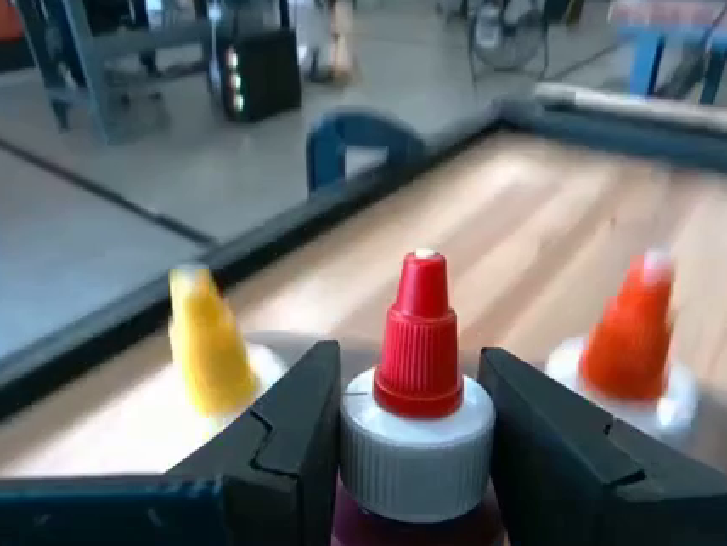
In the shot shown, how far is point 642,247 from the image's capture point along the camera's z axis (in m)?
0.34

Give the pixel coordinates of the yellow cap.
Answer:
[209, 339]

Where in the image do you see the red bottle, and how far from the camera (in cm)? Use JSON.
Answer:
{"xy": [418, 415], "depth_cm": 8.6}

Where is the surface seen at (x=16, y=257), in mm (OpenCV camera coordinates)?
(-1283, -57, 2048)

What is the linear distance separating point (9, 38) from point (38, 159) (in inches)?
70.65

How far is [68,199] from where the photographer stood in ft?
8.10

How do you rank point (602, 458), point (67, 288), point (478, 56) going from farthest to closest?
1. point (478, 56)
2. point (67, 288)
3. point (602, 458)

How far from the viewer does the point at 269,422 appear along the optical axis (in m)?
0.07

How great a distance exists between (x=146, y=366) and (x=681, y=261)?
0.30 m

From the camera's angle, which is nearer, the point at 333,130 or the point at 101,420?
the point at 101,420

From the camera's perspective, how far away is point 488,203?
1.296ft

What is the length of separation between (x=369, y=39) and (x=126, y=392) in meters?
5.33

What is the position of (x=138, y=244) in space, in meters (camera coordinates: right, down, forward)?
(-0.856, -0.110, 2.111)

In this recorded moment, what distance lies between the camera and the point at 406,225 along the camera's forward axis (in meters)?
0.37

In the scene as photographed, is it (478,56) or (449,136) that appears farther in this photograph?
(478,56)

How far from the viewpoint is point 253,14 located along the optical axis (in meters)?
3.38

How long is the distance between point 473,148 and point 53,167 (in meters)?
2.91

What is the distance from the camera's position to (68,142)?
314.7 cm

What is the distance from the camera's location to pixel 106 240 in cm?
213.1
